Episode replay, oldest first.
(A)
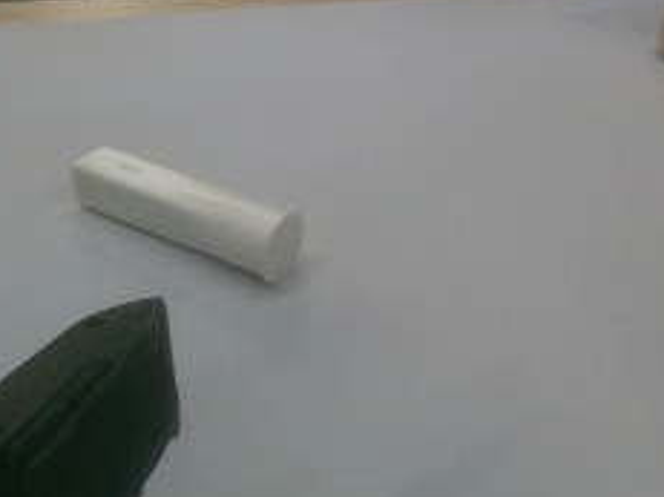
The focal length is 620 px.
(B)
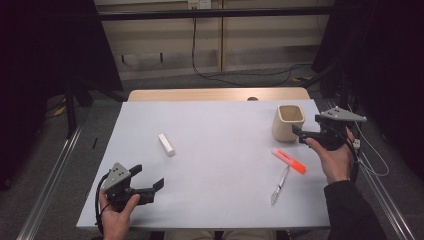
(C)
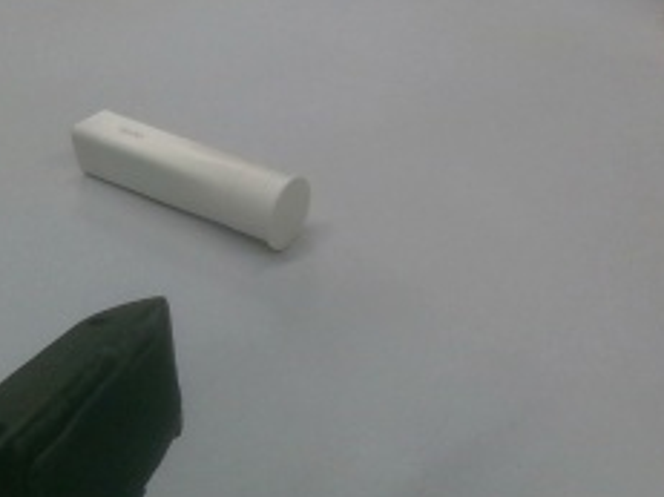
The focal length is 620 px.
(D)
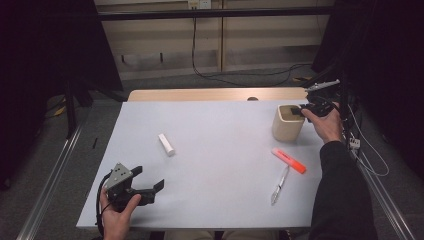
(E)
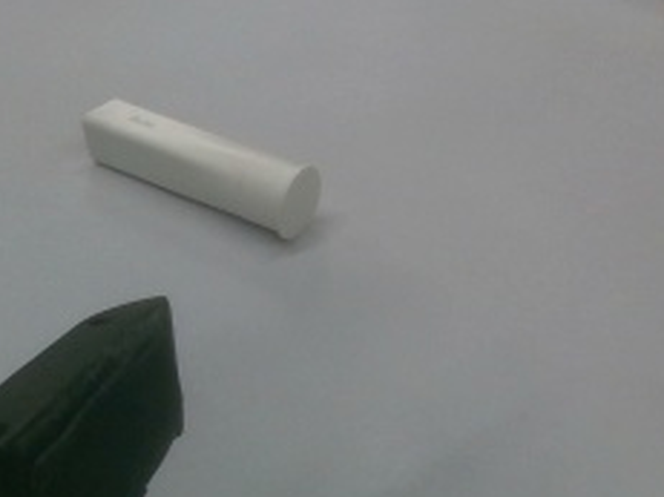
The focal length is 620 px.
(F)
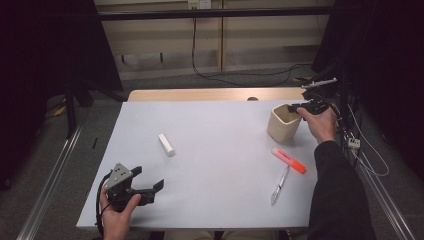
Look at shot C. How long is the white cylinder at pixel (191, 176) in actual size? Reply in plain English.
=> Lengthwise, the white cylinder at pixel (191, 176) comes in at around 9.0 centimetres.
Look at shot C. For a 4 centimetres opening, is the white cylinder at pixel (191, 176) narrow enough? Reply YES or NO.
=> YES
